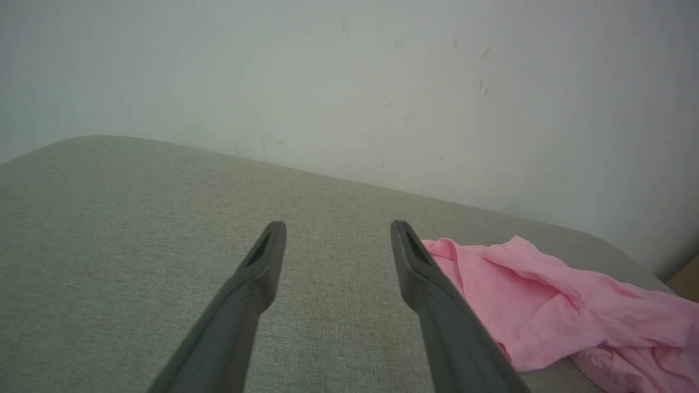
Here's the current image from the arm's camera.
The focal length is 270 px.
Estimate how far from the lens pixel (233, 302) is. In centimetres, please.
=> Approximately 6.9 cm.
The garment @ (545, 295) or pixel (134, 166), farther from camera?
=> Pixel (134, 166).
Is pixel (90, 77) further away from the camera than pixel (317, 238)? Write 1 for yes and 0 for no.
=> 1
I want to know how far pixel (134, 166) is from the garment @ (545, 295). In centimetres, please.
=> Approximately 49.2 cm.
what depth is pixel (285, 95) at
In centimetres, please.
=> Approximately 52.9 cm.
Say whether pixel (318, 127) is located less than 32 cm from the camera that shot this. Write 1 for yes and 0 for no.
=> 0
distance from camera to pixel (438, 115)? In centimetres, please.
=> Approximately 55.2 cm.
